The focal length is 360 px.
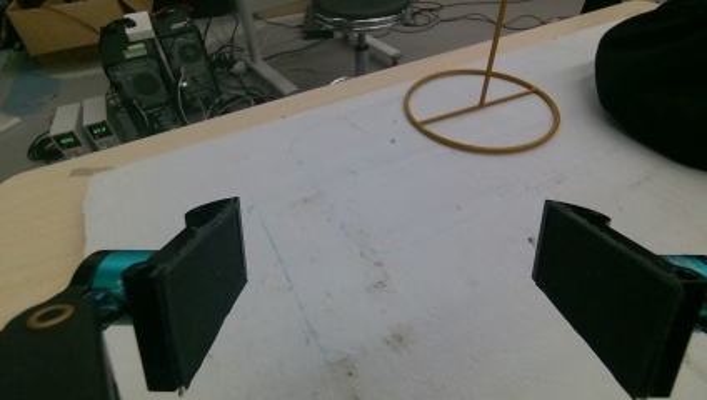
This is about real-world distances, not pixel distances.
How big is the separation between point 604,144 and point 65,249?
475 millimetres

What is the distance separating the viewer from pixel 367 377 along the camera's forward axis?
19.8cm

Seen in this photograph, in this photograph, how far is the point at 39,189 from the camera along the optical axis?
329mm

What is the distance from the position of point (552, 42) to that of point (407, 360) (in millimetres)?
502

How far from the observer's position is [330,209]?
0.950ft

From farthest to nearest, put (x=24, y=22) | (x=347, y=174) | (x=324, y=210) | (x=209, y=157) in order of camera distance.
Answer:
1. (x=24, y=22)
2. (x=209, y=157)
3. (x=347, y=174)
4. (x=324, y=210)

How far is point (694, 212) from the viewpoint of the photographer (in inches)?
10.92

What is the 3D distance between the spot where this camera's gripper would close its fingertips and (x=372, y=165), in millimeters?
217

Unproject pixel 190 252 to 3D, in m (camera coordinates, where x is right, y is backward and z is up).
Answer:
(-0.032, -0.072, -0.011)

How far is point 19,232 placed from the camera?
291mm

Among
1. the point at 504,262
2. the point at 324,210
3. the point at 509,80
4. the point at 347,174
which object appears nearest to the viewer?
the point at 504,262

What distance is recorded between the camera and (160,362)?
2.59 inches

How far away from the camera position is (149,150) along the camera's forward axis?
366 mm

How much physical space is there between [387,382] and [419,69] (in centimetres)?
39.0

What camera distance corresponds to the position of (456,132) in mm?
359

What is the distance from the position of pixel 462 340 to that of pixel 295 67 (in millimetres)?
1868

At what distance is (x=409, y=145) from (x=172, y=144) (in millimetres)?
242

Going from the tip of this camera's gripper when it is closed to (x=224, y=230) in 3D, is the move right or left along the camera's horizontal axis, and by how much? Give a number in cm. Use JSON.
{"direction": "left", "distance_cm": 4.2}

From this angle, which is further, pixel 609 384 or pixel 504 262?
pixel 504 262

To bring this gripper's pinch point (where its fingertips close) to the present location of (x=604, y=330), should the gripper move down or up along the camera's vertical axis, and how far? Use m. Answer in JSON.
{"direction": "down", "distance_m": 0.021}

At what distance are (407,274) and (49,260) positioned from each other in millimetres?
267

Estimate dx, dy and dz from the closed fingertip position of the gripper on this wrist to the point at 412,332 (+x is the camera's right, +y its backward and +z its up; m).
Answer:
(0.026, -0.103, -0.073)

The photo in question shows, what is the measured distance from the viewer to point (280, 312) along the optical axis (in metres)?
0.227

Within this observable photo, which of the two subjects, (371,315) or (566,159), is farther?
(566,159)

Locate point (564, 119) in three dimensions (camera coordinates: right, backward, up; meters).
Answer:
(0.220, -0.371, 0.083)

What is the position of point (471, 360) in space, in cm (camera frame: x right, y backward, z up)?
(6.7, -20.3, -9.2)

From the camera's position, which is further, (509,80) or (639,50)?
(509,80)
